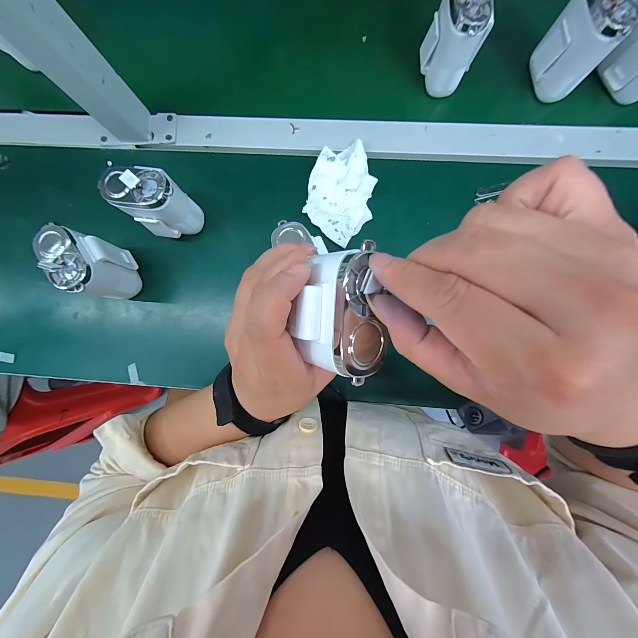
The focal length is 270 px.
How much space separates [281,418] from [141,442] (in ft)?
0.469

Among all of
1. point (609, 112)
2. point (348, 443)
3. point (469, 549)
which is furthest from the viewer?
point (609, 112)

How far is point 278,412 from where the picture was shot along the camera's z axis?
8.70 inches

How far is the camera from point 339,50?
0.354m

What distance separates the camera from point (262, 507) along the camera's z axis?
17.5 centimetres

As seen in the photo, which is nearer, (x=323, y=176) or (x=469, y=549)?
(x=469, y=549)

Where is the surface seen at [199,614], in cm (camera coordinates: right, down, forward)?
(-5.2, 12.7, 11.8)

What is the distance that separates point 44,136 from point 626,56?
0.792m

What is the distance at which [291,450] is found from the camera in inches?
7.97

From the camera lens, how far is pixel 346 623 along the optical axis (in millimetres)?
141

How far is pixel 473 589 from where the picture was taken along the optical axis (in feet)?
0.451

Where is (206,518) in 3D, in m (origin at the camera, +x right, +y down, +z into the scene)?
(-0.070, 0.125, 0.172)

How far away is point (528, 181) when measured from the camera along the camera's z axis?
10.8 cm

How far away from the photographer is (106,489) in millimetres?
242

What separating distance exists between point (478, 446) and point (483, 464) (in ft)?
0.118

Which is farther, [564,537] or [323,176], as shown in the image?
[323,176]

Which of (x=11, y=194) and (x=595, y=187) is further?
(x=11, y=194)

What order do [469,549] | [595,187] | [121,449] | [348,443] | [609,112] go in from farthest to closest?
[609,112] > [121,449] > [348,443] > [469,549] > [595,187]

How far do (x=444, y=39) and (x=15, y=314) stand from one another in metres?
0.599

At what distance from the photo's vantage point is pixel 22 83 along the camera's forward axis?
397 millimetres

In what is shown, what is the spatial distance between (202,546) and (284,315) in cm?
14.8

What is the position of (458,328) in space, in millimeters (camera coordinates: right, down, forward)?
(50, 3, 99)

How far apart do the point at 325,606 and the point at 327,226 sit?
0.316 m
